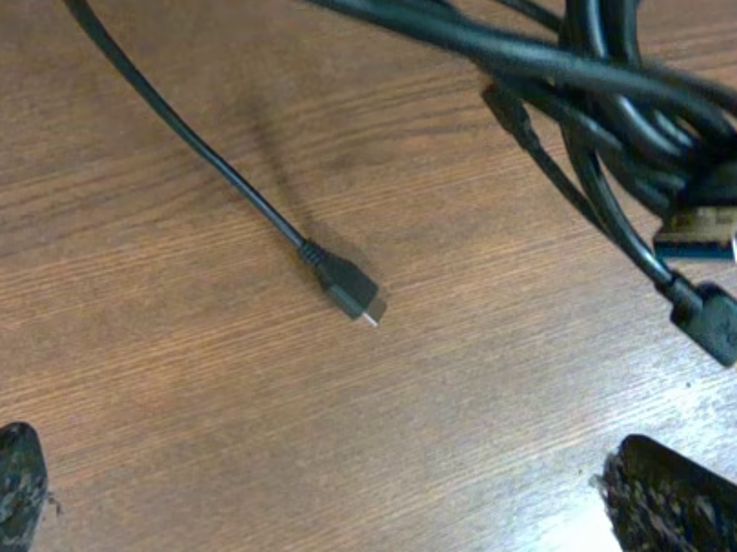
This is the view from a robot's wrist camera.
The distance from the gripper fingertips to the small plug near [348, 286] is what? The small plug near [348, 286] lies roughly 193 mm from the fingertips.
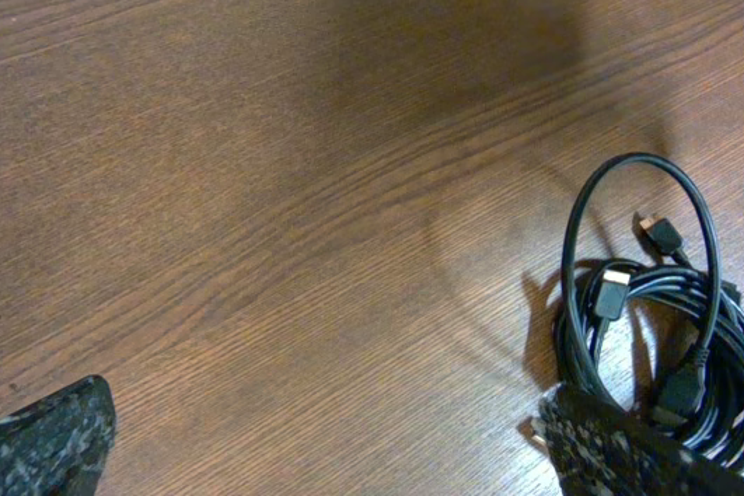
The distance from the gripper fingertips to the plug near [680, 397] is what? The plug near [680, 397] lies roughly 267 mm from the fingertips.
